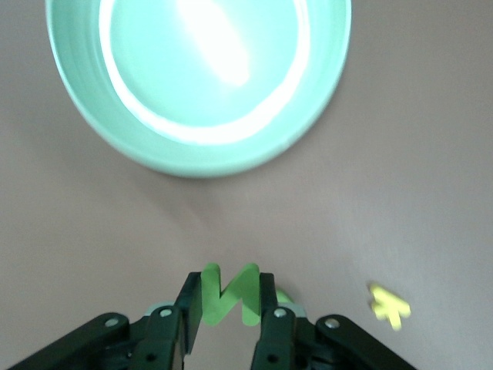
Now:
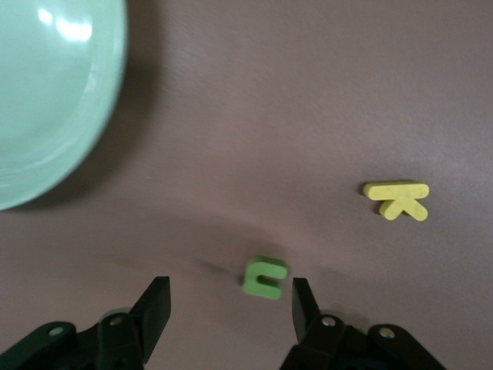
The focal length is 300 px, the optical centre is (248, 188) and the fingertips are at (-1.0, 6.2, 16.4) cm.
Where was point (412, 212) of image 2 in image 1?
[392, 319]
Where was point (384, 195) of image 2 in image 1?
[382, 297]
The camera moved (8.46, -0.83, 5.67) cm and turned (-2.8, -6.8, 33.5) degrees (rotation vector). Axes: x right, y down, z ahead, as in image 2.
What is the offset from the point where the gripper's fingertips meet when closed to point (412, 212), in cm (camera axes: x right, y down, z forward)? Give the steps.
Match in image 1: (392, 319)
Lens distortion: small
Corrected for the turn = (392, 319) rotated by (2.8, 6.8, -33.5) degrees = (484, 195)
Shift in x = 484 - 412 = 72 px
Pixels from centre = 484 - 248 = 236 px
Depth = (focal length * move right - pixels from centre * move ahead) / shift = (300 * 8.46 - 236 * 5.67) / 72 = (2538 - 1338.12) / 72 = 1199.88 / 72 = 16.7 cm
Right of the camera = (x - centre x) * depth / focal length = (412 - 248) * 16.7 / 300 = 9.1 cm
Down from the camera = (y - centre y) * depth / focal length = (212 - 188) * 16.7 / 300 = 1.3 cm
Offset = (right, down, depth) - fingertips = (9.1, 1.3, 16.7) - (-1.0, 6.2, 16.4) = (10.1, -4.9, 0.3) cm
Between the fingers? no
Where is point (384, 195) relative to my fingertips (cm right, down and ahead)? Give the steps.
Match in image 1: (382, 297)
Lens distortion: small
Corrected for the turn = (382, 297) rotated by (2.8, 6.8, -33.5) degrees = (461, 181)
Shift in x = 461 - 384 = 77 px
Pixels from centre = 461 - 248 = 213 px
Depth = (focal length * move right - pixels from centre * move ahead) / shift = (300 * 8.46 - 213 * 5.67) / 77 = (2538 - 1207.71) / 77 = 1330.29 / 77 = 17.3 cm
Right of the camera = (x - centre x) * depth / focal length = (384 - 248) * 17.3 / 300 = 7.8 cm
Down from the camera = (y - centre y) * depth / focal length = (195 - 188) * 17.3 / 300 = 0.4 cm
Offset = (right, down, depth) - fingertips = (7.8, 0.4, 17.3) - (-1.0, 6.2, 16.4) = (8.8, -5.8, 0.9) cm
Between the fingers? no
